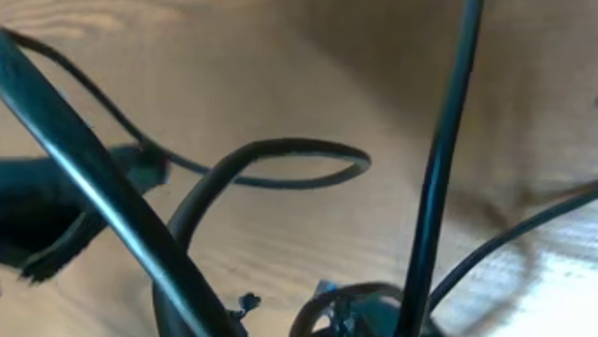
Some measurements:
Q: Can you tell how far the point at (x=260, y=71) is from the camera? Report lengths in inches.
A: Approximately 13.4 in.
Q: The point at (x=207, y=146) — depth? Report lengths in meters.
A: Approximately 0.378 m.
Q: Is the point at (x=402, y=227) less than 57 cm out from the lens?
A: Yes.
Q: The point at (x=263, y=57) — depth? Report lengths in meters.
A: Approximately 0.336 m.
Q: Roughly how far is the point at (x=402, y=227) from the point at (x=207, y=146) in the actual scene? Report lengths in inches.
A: Approximately 6.0 in.
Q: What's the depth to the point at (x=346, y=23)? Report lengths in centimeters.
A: Approximately 29.5 cm.
